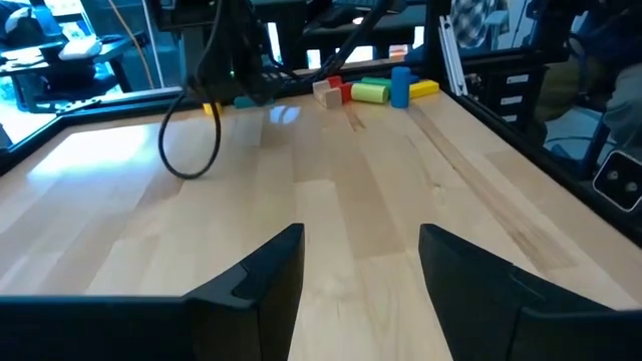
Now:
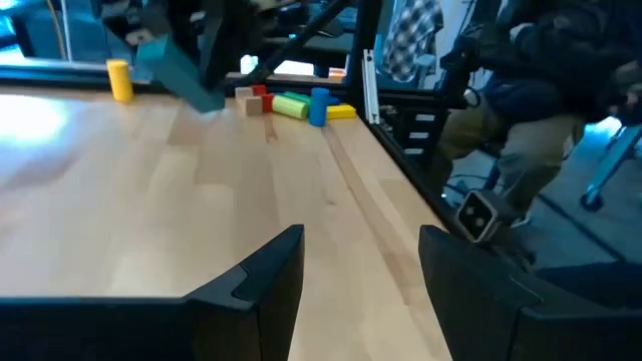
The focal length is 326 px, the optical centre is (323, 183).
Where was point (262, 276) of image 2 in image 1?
on the gripper
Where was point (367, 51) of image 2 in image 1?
[444, 18]
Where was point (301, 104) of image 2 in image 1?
[381, 88]
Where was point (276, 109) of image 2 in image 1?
[356, 98]
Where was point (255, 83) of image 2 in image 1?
[329, 75]
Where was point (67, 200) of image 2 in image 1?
[190, 210]
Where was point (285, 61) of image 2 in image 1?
[356, 48]
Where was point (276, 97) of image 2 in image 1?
[354, 85]
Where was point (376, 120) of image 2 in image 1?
[464, 91]
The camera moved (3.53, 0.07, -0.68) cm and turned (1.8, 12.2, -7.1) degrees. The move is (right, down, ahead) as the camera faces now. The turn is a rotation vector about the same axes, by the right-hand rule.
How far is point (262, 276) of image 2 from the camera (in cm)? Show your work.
In image 1: it moves with the camera, so can't triangulate
Depth ≈ 6.8 cm
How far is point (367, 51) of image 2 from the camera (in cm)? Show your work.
In image 1: (444, 18)
Lens distortion: small
With the camera's turn undone = (444, 18) rotated by (-1.8, -12.2, 7.1) degrees = (386, 51)
Disparity in x = 386 - 367 = 19 px
Pixels from centre = 386 - 323 = 63 px
Depth = (focal length · move right - pixels from centre · move ahead) / disparity = (326 · 3.53 - 63 · (-0.68)) / 19 = (1150.78 - (-42.84)) / 19 = 1193.62 / 19 = 62.8 cm
